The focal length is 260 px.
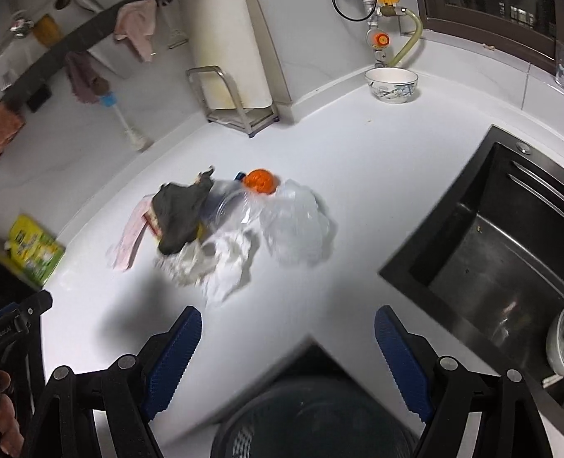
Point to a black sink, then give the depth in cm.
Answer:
[506, 248], 39.3 cm

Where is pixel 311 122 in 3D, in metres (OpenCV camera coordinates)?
(0.058, -0.213, 0.476)

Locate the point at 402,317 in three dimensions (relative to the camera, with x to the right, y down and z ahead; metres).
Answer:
(0.117, 0.084, 0.216)

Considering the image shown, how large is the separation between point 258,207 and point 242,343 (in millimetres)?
189

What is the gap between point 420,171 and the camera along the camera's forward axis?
324 millimetres

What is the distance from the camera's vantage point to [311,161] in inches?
15.54

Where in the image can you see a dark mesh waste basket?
(316, 442)

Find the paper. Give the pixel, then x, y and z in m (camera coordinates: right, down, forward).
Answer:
(212, 260), at (-0.085, 0.038, 0.305)

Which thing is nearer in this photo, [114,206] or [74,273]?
[74,273]

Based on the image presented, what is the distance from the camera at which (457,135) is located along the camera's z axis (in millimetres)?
355

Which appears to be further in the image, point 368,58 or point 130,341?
point 368,58

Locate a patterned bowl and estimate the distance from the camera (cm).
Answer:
(391, 84), 40.5 cm

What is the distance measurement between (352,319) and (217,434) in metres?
0.18

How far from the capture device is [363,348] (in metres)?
0.21

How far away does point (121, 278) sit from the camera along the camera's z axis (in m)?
0.36

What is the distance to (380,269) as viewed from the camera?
10.01 inches

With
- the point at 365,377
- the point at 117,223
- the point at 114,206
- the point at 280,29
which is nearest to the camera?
the point at 365,377

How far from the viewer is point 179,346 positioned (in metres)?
0.09

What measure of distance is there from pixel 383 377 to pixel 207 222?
0.971ft

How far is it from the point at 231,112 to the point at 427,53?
1.618ft

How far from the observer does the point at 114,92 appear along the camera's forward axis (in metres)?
0.43
